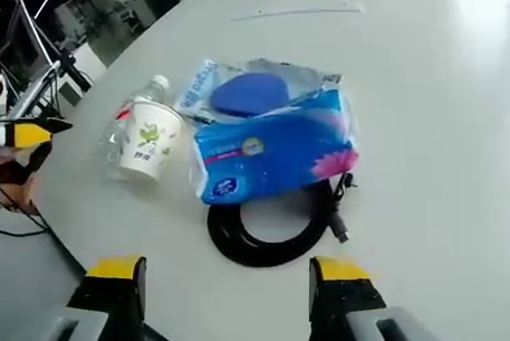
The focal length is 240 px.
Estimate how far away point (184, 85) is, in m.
0.38
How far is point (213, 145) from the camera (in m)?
0.20
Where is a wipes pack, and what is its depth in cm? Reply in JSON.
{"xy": [288, 148], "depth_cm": 18.3}
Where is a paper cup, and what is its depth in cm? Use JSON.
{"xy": [154, 125], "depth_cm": 25.7}
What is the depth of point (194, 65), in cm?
41.6
